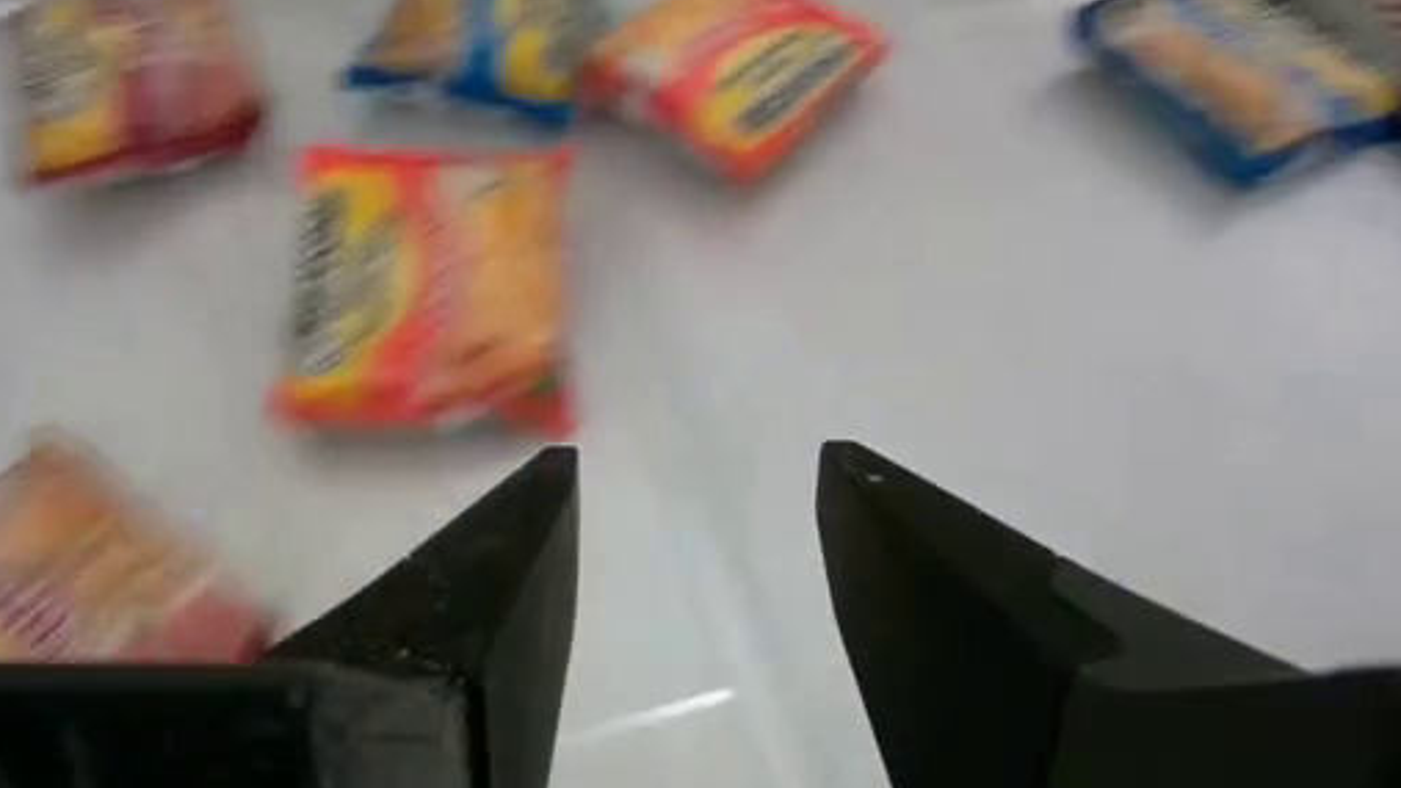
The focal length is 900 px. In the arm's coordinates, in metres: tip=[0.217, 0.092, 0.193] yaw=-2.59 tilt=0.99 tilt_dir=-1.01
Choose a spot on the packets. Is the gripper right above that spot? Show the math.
Packets: pixel (432, 294)
Going straight down, the gripper lands at: (647, 781)
Offset right in the image ~ -0.082 m
Offset up in the image ~ 0.170 m
Image right, in the arm's axes = (cos(yaw), sin(yaw)) = (cos(-2.59), sin(-2.59)) = (-0.852, -0.524)
Image up, in the arm's axes = (-sin(yaw), cos(yaw)) = (0.524, -0.852)
Move = offset right * image right + offset up * image up = -0.082 * (-0.852, -0.524) + 0.170 * (0.524, -0.852) = (0.159, -0.102) m
Target = tip + move = (0.217, 0.092) + (0.159, -0.102) = (0.376, -0.010) m
Distance to move = sqrt(0.159**2 + (-0.102)**2) = 0.189 m
Lined up (within 0.02 m)? 0.189 >= 0.02, so no
